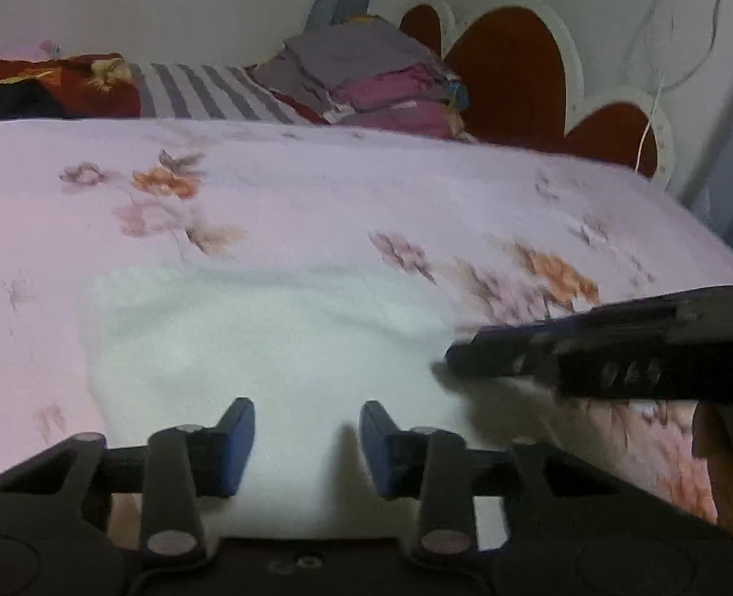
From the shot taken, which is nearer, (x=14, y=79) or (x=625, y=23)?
(x=14, y=79)

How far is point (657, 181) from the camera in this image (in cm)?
109.8

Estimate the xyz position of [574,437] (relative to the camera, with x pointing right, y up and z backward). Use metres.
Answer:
(0.129, -0.084, -0.257)

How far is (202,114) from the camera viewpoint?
1165 millimetres

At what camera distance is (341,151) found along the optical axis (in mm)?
473

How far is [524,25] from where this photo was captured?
1345 mm

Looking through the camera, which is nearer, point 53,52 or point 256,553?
point 256,553

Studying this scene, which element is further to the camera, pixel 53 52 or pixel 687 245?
pixel 53 52

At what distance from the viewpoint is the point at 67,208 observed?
0.265 m

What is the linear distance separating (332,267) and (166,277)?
11.0 cm

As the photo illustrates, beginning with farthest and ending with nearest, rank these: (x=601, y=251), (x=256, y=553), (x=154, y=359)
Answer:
1. (x=601, y=251)
2. (x=154, y=359)
3. (x=256, y=553)

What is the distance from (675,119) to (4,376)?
1.494 metres

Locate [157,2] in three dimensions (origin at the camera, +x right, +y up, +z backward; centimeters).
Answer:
(-73.0, 109.0, -132.1)

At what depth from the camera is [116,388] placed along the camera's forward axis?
180 millimetres

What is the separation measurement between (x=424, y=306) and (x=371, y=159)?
0.769ft

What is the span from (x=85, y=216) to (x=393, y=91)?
128.9 cm

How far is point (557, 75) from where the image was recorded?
4.248 ft

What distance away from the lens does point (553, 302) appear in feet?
1.256

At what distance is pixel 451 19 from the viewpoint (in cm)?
160.4

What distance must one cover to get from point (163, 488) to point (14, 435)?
13.1cm

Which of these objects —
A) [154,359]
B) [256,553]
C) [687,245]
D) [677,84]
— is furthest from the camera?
[677,84]

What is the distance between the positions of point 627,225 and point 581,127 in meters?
0.760

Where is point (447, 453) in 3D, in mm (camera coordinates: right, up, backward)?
(18, -34, -97)
